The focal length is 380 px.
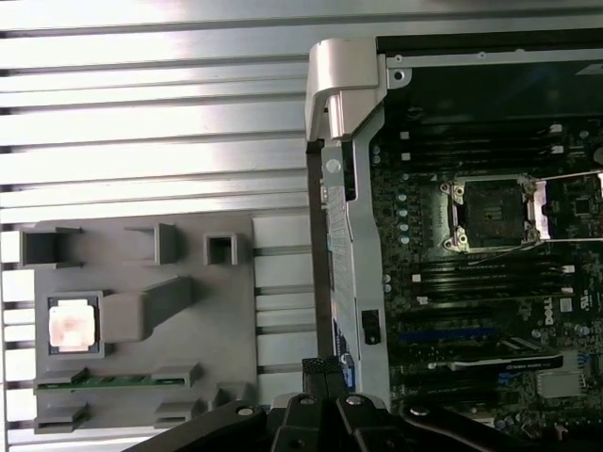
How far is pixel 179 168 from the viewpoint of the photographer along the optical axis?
383 mm

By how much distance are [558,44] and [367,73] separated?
114 mm

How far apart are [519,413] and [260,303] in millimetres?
277

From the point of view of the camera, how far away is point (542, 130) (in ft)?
1.19

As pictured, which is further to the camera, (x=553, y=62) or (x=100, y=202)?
(x=100, y=202)

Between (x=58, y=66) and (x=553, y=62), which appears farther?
(x=58, y=66)

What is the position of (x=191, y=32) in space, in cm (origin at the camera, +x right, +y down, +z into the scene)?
(-11.3, -20.6, 38.7)

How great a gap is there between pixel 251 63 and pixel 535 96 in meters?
0.27

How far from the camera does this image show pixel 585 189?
37.0 centimetres

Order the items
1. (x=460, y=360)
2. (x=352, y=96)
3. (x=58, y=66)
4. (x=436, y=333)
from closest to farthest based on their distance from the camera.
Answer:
(x=352, y=96) < (x=460, y=360) < (x=436, y=333) < (x=58, y=66)

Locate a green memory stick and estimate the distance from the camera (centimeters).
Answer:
(114, 381), 35.1 centimeters

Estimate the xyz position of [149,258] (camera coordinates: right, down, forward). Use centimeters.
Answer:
(-15.0, 2.9, 37.3)

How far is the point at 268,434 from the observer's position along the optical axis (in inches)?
4.09

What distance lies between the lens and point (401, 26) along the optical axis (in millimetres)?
393

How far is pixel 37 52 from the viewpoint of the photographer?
38.4cm

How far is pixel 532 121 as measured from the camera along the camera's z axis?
36.6 centimetres

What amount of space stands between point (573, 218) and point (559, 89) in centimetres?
14.4

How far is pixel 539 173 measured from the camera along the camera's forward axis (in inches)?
14.46
